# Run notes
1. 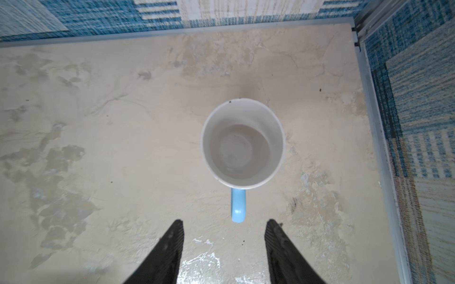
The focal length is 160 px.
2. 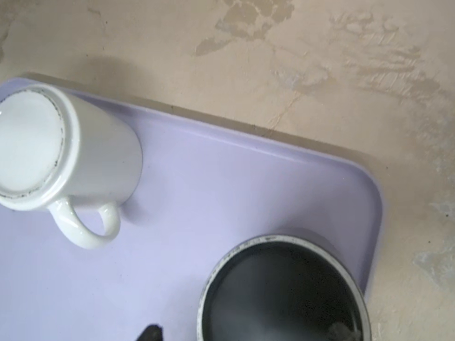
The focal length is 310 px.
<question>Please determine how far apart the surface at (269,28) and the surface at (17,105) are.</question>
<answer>198 millimeters.</answer>
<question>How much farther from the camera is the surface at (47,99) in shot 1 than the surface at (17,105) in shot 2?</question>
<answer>48 millimeters.</answer>
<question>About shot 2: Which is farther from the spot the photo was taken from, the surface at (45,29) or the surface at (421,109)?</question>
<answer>The surface at (45,29).</answer>
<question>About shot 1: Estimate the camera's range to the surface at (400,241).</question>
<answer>279 millimeters.</answer>
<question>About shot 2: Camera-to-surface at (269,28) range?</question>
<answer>269 millimeters.</answer>
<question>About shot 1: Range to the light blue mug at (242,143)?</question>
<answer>259 millimeters.</answer>
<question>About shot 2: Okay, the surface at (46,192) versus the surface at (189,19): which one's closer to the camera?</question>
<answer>The surface at (46,192).</answer>
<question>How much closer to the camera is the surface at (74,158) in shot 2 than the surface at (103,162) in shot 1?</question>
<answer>46 millimeters.</answer>
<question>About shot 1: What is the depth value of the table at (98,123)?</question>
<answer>263 millimeters.</answer>
